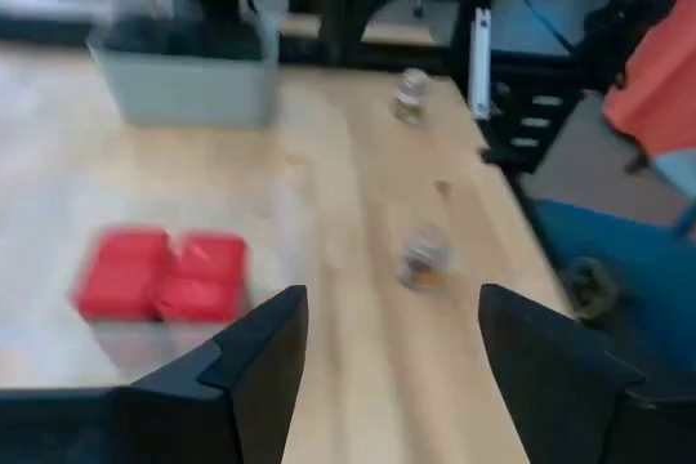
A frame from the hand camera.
**Question:** which way to nudge the arm for the red box at 213,255, left or right
1: left
2: right
**Answer:** 1

**Question:** How far in front of the end effector tip, along its axis, is the red box at 213,255?
1: 8.9 cm
2: 27.9 cm
3: 15.7 cm
**Answer:** 3

